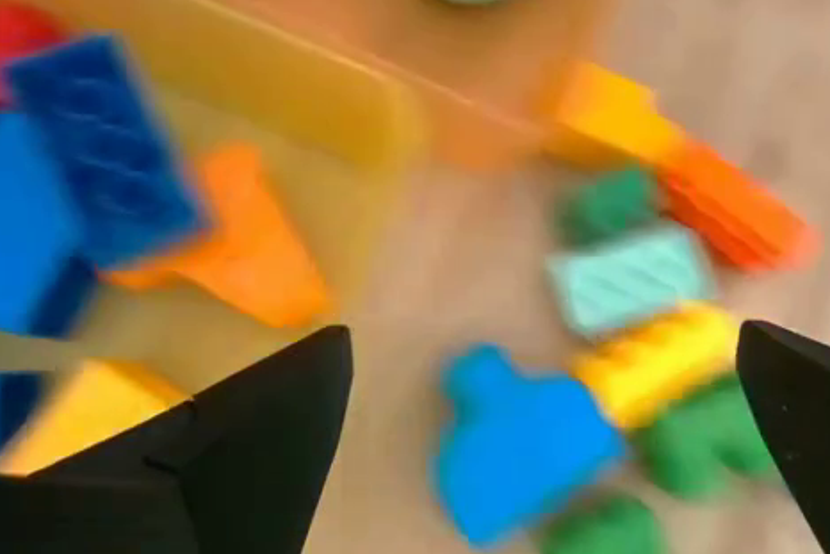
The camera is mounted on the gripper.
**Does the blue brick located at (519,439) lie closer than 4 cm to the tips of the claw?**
No.

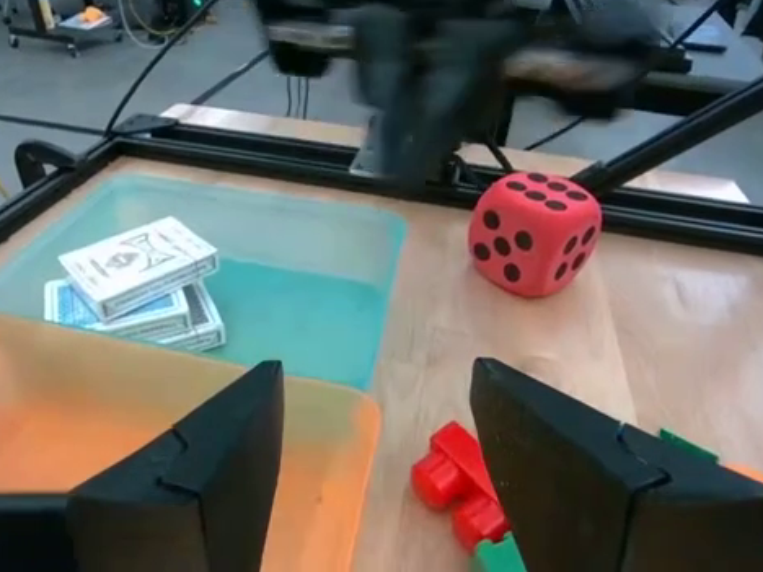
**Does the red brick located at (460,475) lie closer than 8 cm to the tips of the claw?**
No.

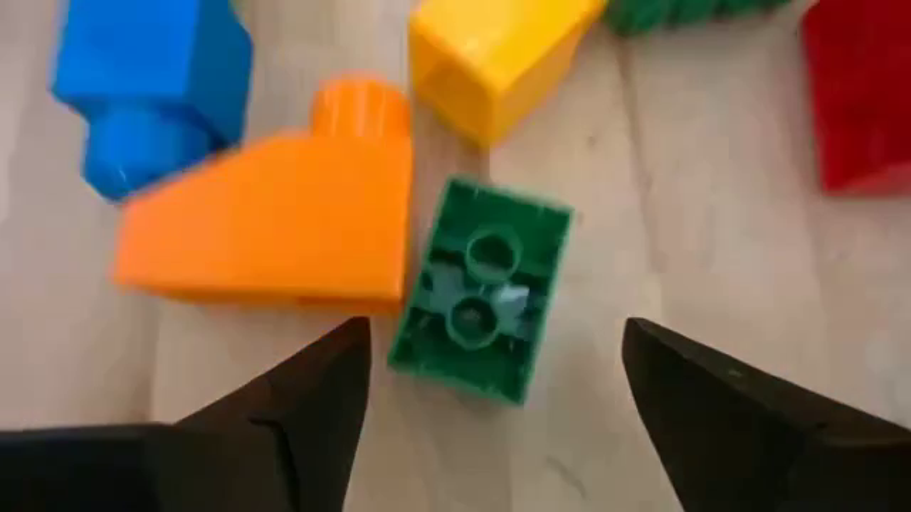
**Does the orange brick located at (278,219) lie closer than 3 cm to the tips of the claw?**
No.

